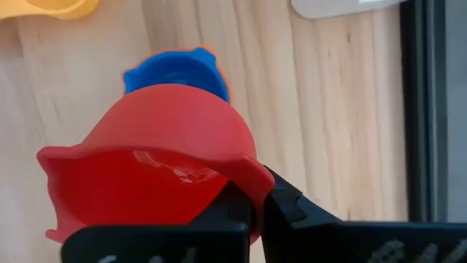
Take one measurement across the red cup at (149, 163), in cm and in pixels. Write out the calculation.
Physical size ≈ 6.9 cm
Edge pixels: (40, 163), (259, 163)
Size in the image = 259 − 40 = 219 px
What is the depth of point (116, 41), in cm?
22.3
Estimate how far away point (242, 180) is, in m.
0.076
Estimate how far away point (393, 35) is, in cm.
26.9
